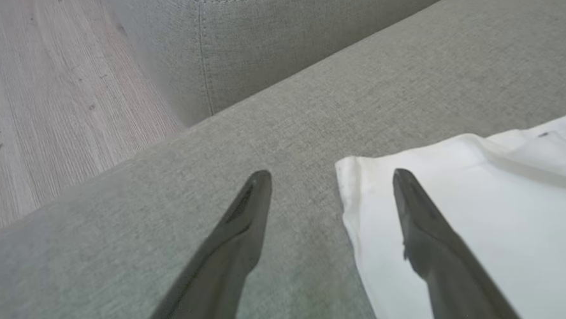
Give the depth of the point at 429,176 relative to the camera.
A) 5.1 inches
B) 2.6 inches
A
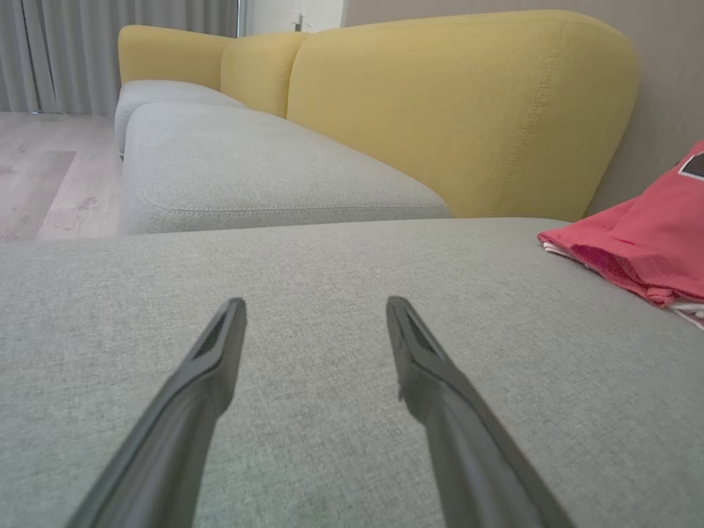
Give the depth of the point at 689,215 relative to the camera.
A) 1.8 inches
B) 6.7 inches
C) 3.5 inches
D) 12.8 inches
D
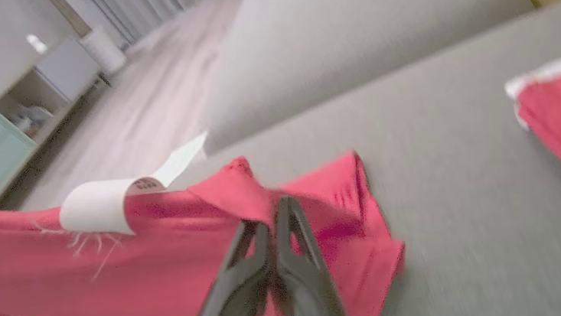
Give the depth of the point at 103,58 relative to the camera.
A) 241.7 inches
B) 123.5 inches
B
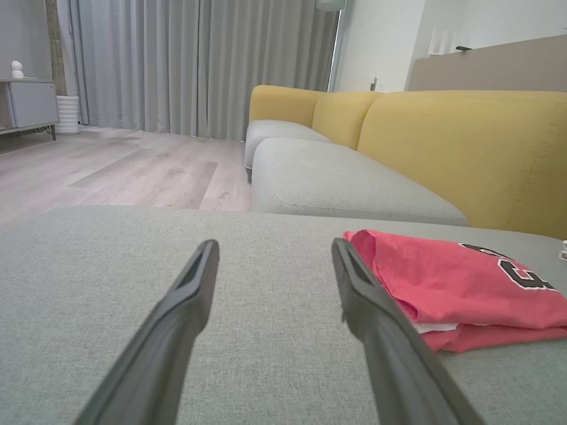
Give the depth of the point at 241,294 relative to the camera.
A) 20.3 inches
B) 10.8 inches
B
